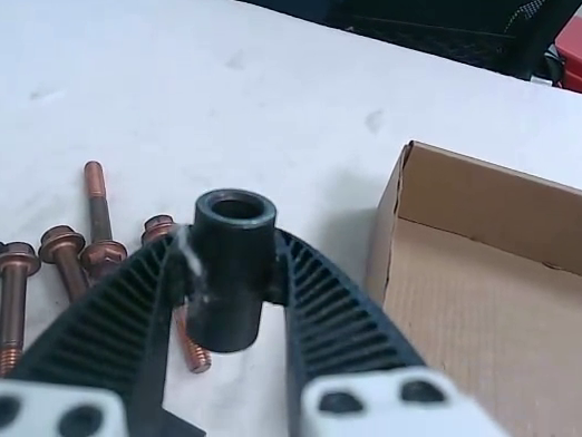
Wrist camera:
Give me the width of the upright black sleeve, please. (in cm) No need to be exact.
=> About 2 cm
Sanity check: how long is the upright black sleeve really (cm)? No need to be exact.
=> About 4 cm
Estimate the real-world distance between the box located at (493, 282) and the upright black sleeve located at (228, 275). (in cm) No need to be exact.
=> About 20 cm
